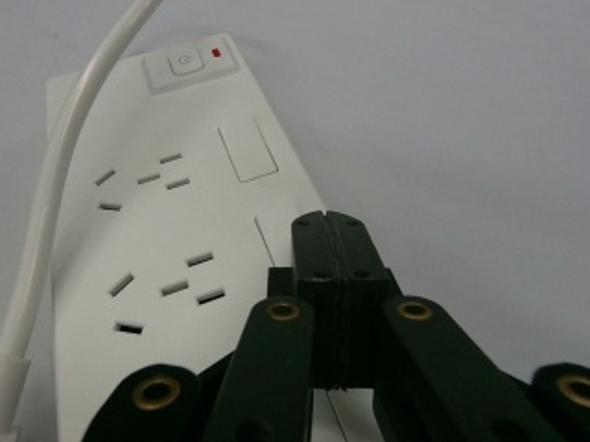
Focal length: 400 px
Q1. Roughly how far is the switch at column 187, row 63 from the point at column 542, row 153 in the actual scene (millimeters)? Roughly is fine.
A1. 154

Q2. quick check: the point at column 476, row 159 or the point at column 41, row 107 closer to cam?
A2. point at column 476, row 159

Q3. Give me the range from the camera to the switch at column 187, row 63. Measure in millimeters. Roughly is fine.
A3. 168

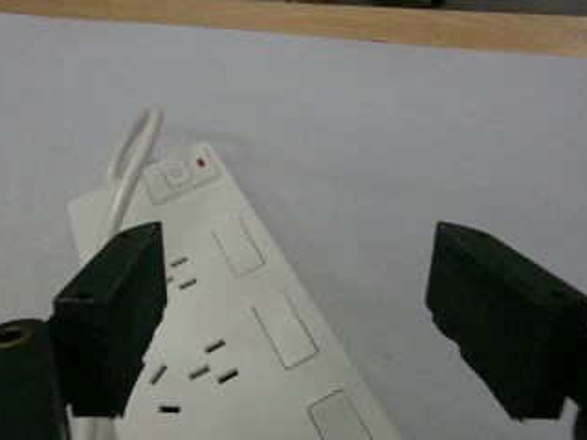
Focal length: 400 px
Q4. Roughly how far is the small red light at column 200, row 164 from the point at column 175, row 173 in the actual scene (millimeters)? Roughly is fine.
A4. 14

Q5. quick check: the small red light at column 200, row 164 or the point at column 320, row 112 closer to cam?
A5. small red light at column 200, row 164

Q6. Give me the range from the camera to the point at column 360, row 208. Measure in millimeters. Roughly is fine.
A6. 216

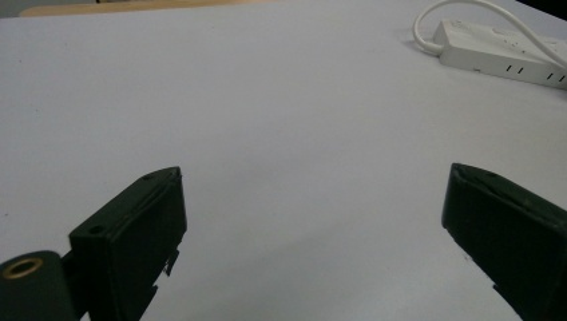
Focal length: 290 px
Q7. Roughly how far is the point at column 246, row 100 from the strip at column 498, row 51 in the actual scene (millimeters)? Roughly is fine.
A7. 291

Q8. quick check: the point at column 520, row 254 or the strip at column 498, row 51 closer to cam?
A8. point at column 520, row 254

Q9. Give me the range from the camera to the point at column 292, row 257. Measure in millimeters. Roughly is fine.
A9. 162

